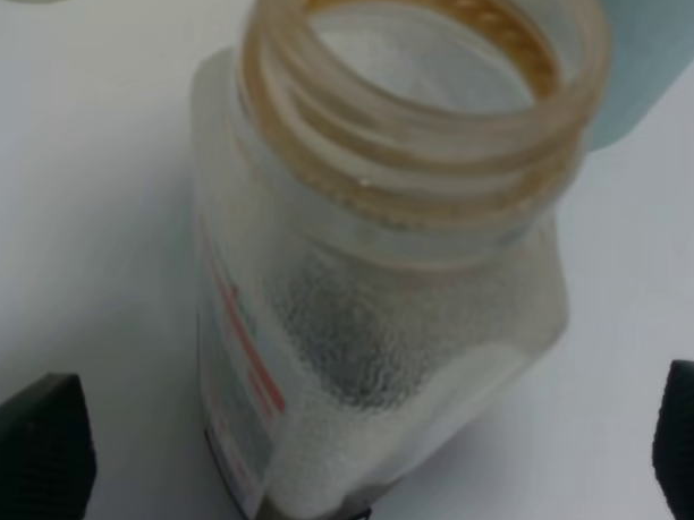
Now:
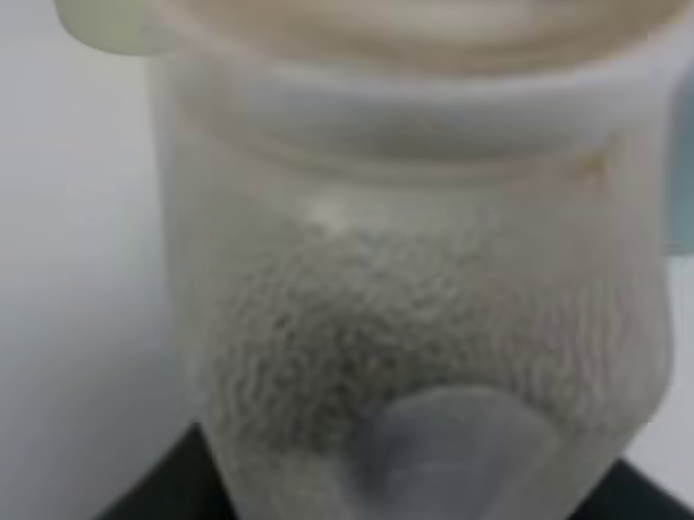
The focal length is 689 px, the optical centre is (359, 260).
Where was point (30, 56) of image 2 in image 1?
out of view
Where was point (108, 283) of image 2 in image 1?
[58, 242]
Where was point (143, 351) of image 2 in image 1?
[98, 300]
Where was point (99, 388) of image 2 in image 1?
[64, 336]
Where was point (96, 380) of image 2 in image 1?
[61, 330]
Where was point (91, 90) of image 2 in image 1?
[16, 47]
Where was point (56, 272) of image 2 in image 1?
[10, 236]
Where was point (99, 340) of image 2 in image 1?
[58, 294]
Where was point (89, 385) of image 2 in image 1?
[54, 335]
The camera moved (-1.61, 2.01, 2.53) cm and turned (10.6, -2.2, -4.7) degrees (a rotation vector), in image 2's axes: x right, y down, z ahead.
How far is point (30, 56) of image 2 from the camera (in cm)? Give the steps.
Same point in image 1: out of view, so can't triangulate
Depth ≈ 24.0 cm
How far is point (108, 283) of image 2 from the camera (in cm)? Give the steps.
Same point in image 1: (58, 242)
Lens distortion: small
Without the rotation = (58, 242) rotated by (-10.6, 2.2, 4.7) degrees = (84, 346)
Parallax in y = 346 - 283 = 63 px
Pixels from centre = 346 - 260 = 86 px
Depth = (focal length * move down - pixels from centre * move ahead) / parallax = (689 * 2.01 - 86 * 2.53) / 63 = (1384.89 - 217.58) / 63 = 1167.31 / 63 = 18.5 cm
